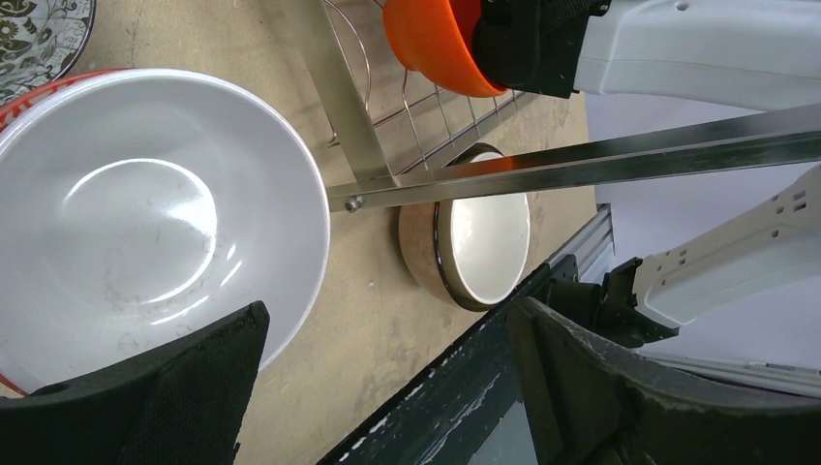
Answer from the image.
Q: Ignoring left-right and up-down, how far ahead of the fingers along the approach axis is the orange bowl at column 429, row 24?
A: Approximately 156 millimeters
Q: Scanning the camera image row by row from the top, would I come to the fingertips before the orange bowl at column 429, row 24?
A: No
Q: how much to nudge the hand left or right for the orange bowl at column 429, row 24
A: Right by 15 millimeters
